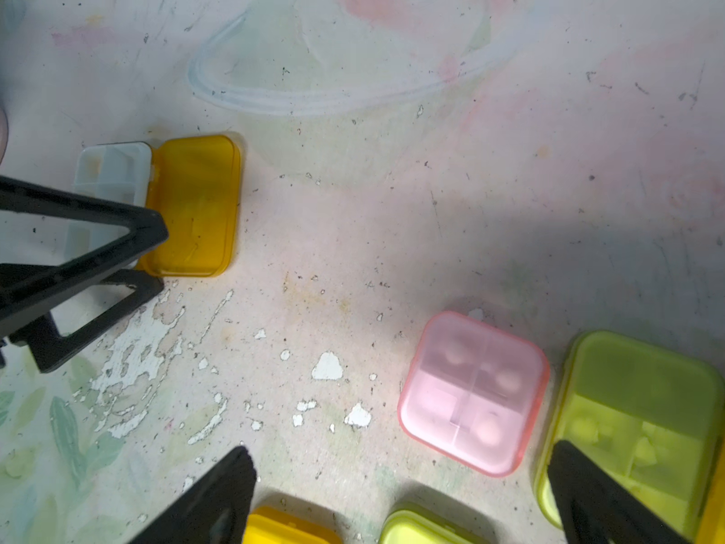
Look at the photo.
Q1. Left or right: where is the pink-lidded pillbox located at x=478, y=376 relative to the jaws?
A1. right

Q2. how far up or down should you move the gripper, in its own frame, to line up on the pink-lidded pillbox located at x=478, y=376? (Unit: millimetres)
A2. 33 millimetres down

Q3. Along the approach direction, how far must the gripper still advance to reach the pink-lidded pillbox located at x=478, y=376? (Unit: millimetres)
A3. 68 millimetres

